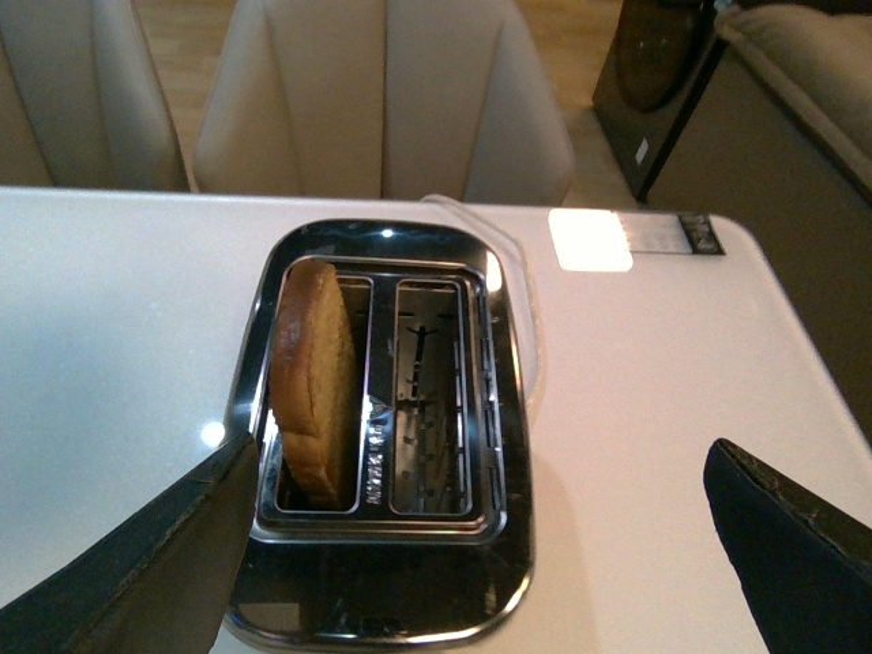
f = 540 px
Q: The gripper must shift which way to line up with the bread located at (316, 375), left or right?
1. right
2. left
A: 2
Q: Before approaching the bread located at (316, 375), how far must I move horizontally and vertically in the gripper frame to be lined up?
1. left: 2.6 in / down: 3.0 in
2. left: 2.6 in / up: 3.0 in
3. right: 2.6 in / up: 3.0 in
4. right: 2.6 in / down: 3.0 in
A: 1
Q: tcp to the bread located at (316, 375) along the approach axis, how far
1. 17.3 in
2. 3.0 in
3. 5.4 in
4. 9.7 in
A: 3
